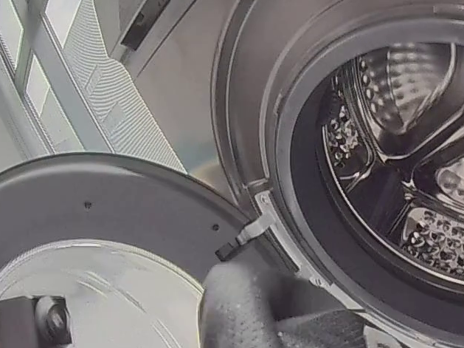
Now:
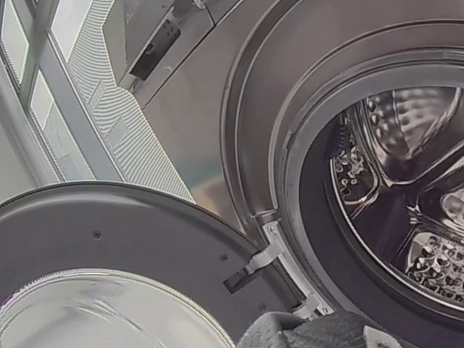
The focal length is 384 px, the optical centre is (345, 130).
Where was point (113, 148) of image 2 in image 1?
[110, 133]
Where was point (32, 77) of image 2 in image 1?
[27, 62]
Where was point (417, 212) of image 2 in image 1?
[411, 187]
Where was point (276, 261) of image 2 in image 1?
[268, 232]
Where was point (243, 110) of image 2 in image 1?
[234, 76]
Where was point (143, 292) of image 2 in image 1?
[137, 264]
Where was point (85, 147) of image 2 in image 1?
[82, 132]
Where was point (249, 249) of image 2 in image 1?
[241, 219]
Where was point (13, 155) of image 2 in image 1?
[10, 143]
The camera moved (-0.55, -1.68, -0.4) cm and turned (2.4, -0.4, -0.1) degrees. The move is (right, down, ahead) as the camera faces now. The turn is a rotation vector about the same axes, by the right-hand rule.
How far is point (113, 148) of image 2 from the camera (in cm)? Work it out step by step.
In image 1: (110, 133)
Lens distortion: too large to triangulate
Depth by eye ≈ 235.2 cm
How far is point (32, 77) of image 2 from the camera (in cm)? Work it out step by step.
In image 1: (27, 62)
Lens distortion: too large to triangulate
Depth by eye ≈ 267.5 cm
